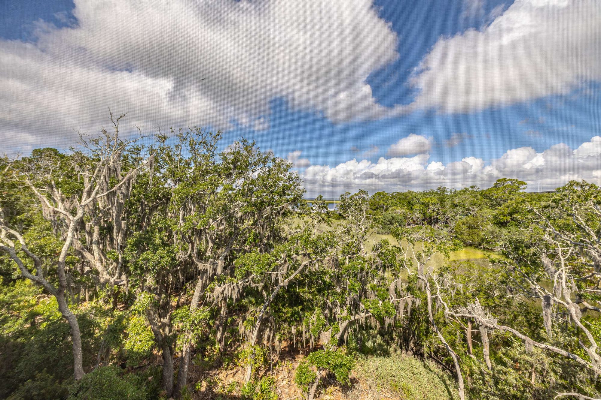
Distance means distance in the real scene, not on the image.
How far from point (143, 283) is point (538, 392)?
16.9 m

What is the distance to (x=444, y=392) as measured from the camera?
10508mm

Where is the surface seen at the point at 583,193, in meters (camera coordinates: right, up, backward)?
(20.22, 0.49, -15.17)

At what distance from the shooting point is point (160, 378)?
10.6 metres

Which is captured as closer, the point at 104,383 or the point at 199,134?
the point at 104,383

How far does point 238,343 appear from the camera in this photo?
1384 cm

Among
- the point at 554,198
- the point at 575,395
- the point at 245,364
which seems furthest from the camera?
the point at 554,198

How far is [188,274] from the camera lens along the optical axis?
18766mm

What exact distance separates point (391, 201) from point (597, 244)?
42263 millimetres

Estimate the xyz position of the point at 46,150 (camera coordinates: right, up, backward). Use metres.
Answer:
(-27.69, 5.44, -23.14)

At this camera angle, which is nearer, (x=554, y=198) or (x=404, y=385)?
(x=404, y=385)

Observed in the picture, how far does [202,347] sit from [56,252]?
9109 millimetres

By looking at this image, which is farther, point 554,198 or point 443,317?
point 554,198

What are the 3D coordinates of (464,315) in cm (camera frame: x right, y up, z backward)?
(652, -460, -844)

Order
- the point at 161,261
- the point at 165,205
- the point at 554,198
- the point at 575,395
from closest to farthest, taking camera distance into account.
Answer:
the point at 575,395 → the point at 161,261 → the point at 165,205 → the point at 554,198

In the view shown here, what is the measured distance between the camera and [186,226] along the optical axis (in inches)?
408

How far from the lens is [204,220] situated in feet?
35.2

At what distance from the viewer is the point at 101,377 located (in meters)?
6.26

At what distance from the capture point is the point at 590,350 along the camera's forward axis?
224 inches

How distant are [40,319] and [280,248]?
38.2ft

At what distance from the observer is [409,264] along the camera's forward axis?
1548 centimetres

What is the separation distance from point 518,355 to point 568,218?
40.4 ft

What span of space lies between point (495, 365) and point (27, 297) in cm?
1991
